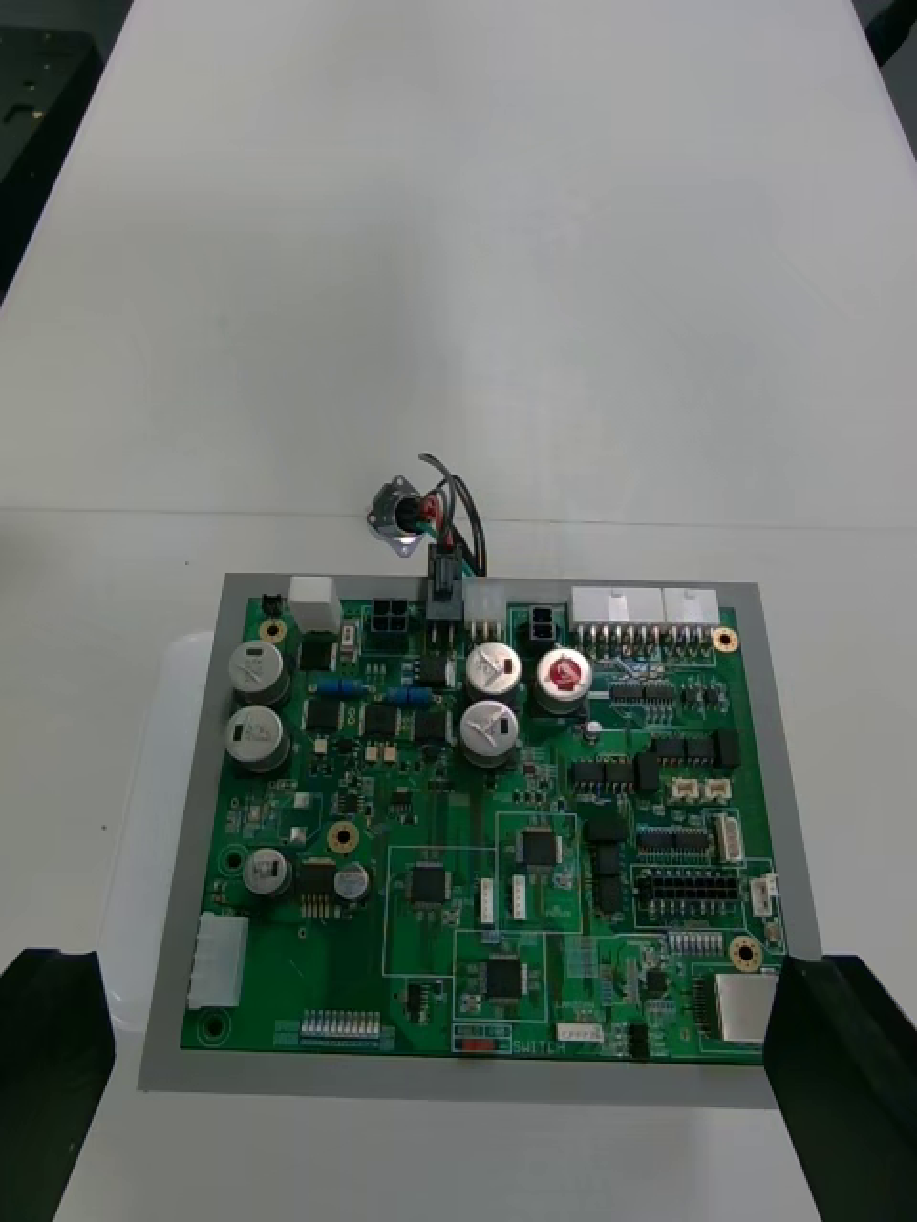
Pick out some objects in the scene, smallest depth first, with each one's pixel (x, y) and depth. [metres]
- gray flat plate: [167, 1066]; 0.207 m
- green circuit board: [595, 892]; 0.225 m
- metal connector with wires: [400, 514]; 0.379 m

